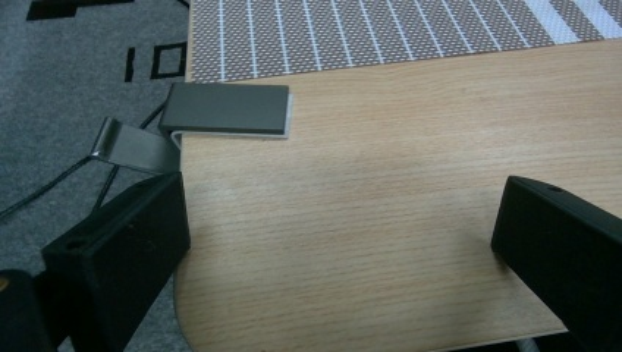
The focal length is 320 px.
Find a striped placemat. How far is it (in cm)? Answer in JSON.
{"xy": [260, 38], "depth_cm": 13.6}
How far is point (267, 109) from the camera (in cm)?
11.5
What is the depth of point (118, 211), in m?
0.062
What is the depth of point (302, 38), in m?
0.136
